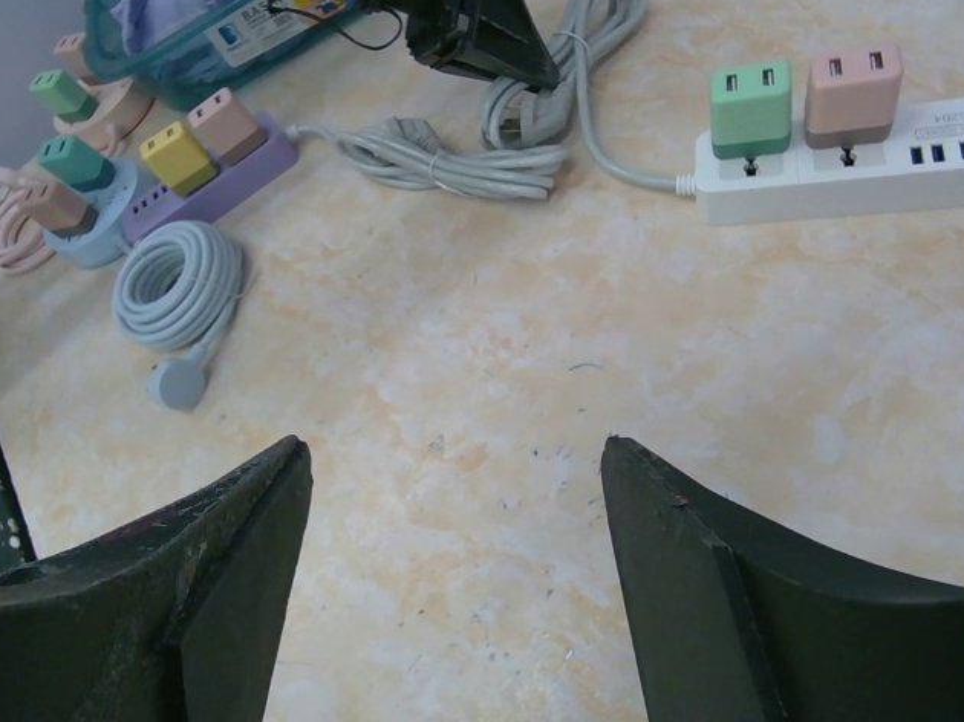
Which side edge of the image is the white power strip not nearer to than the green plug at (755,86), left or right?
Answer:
left
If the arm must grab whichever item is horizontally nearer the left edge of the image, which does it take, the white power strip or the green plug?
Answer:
the green plug
